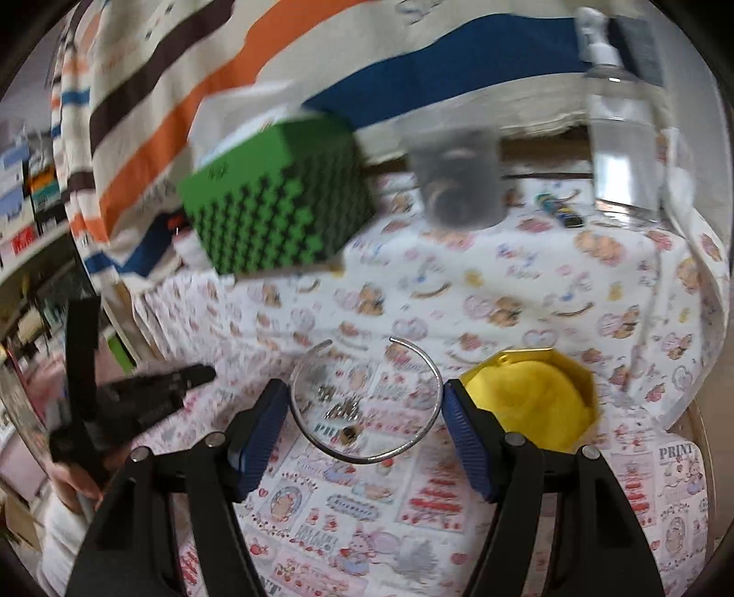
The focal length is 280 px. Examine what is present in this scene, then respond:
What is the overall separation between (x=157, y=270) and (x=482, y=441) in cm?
60.7

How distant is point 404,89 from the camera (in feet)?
0.727

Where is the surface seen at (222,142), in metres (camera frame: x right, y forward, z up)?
(-0.163, 0.250, 0.191)

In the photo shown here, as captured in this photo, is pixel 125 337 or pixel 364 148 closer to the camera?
pixel 364 148

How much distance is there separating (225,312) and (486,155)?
404mm

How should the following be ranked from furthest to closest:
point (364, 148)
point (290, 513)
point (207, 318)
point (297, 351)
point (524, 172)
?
point (207, 318) → point (297, 351) → point (364, 148) → point (524, 172) → point (290, 513)

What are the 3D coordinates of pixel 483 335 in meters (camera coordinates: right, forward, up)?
(0.114, 0.252, -0.024)

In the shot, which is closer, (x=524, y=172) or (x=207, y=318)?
(x=524, y=172)

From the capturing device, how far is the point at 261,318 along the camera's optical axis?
1.210 ft

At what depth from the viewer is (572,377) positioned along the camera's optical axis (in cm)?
18.4

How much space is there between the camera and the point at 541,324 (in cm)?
21.9

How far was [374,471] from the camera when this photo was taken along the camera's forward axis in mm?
206

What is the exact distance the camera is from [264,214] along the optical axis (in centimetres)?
23.8

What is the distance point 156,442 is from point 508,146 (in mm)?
596

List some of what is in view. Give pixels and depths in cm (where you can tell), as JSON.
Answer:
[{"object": "pump bottle", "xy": [624, 129]}, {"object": "printed cloth", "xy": [413, 519], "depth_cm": 16.1}, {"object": "thin silver open bangle", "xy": [367, 459]}]

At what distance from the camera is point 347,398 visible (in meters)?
0.291

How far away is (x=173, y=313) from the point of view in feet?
1.660

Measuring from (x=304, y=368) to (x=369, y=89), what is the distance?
340mm
